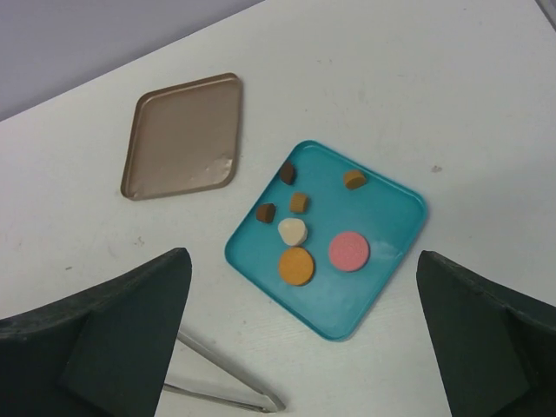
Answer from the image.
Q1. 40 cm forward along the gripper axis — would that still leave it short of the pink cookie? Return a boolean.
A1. false

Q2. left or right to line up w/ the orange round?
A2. left

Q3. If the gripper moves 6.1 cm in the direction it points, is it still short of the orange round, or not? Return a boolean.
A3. true

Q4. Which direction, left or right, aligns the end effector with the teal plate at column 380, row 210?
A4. right

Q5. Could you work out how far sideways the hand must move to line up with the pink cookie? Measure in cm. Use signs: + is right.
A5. 4.7

